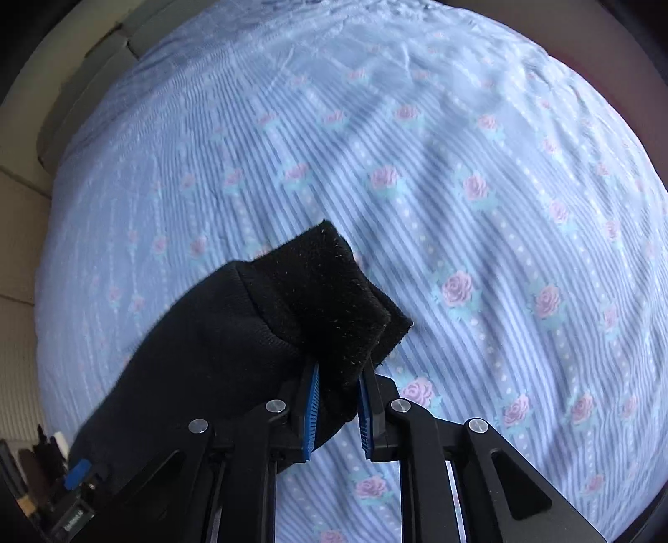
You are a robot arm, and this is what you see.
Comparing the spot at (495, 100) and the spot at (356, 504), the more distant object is the spot at (495, 100).
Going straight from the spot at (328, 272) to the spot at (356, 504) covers 15.2 cm.
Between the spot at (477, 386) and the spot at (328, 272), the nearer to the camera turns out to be the spot at (328, 272).
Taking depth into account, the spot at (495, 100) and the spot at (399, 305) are 22.9 cm apart.
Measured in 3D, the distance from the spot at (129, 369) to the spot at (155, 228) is 16.6 cm.
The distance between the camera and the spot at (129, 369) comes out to 14.3 cm.
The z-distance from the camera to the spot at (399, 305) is 14.7 cm.
